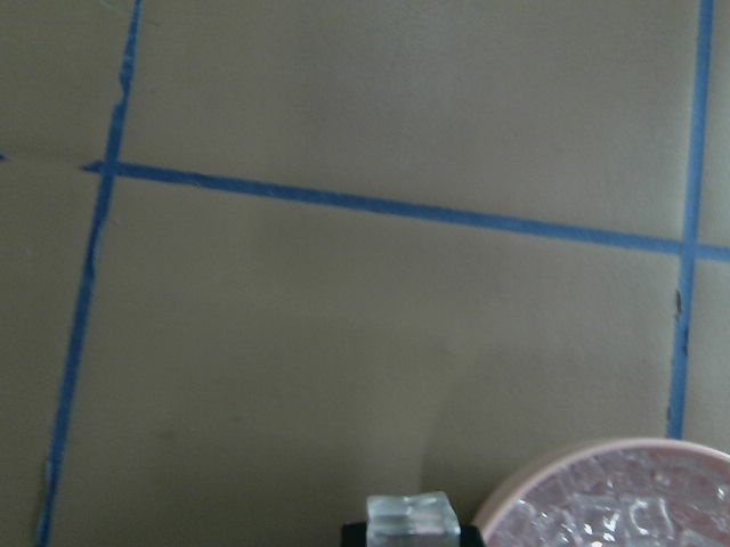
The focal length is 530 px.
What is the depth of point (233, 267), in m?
0.36
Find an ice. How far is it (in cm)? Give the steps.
Position in the image: (402, 521)
Edges: (368, 519), (456, 519)
Span in the image = 456 - 368 = 88 px
True span ≈ 2.5 cm
Depth = focal length * true span / span in the image = 530 * 2.5 / 88 = 15.1 cm
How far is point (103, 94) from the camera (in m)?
0.37
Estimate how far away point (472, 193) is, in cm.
36.5
